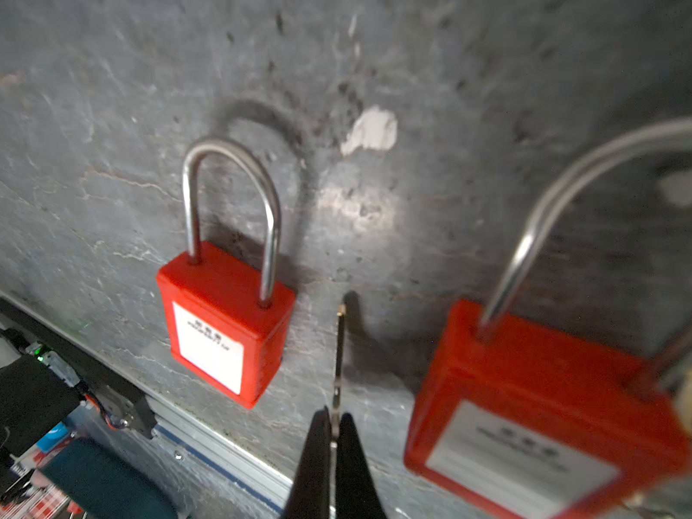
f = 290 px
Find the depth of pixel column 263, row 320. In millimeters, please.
82 mm
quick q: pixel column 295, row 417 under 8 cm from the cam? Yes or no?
no
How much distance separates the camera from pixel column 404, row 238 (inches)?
2.8 in
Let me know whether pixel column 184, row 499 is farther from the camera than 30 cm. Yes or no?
yes
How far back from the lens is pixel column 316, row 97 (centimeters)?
6.1 cm
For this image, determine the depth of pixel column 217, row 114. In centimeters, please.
7.3 cm
